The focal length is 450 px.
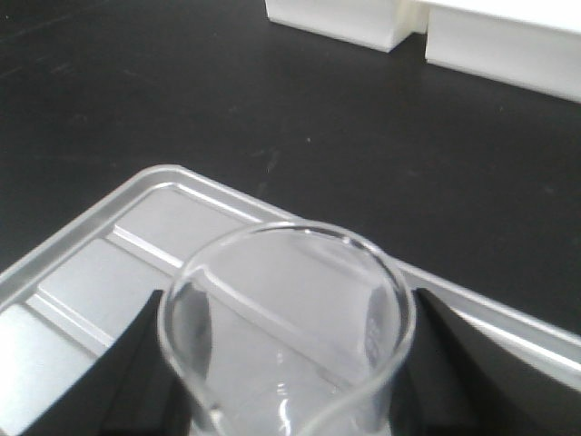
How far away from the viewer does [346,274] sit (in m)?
0.192

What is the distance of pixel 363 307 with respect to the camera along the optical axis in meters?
0.189

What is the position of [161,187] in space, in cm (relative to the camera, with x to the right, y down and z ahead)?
(-7.3, -0.8, 25.5)

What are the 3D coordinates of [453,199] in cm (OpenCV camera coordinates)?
(9.0, -0.2, 24.9)

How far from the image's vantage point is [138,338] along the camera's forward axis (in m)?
0.090

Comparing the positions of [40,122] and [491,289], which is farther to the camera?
[40,122]

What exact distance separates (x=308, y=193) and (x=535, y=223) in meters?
0.119

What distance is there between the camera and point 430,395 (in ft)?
0.260

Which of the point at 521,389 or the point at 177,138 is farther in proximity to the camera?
the point at 177,138

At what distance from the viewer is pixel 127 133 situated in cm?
30.0

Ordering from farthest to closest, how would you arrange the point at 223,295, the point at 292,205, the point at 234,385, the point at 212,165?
the point at 212,165
the point at 292,205
the point at 223,295
the point at 234,385

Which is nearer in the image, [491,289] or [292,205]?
[491,289]

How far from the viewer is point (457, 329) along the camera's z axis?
91mm

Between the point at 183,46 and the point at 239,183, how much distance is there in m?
0.203

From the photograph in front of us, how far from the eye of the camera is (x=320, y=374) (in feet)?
0.568

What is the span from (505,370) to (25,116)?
338 millimetres

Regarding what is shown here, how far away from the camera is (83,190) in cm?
25.7

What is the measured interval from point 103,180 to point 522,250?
22.9 cm

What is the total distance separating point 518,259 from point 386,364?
157mm

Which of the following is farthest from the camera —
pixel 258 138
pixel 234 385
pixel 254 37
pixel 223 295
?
pixel 254 37

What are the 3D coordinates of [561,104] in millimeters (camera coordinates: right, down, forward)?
(190, -69, 317)

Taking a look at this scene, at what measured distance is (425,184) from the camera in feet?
0.847

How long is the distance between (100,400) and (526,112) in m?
0.321
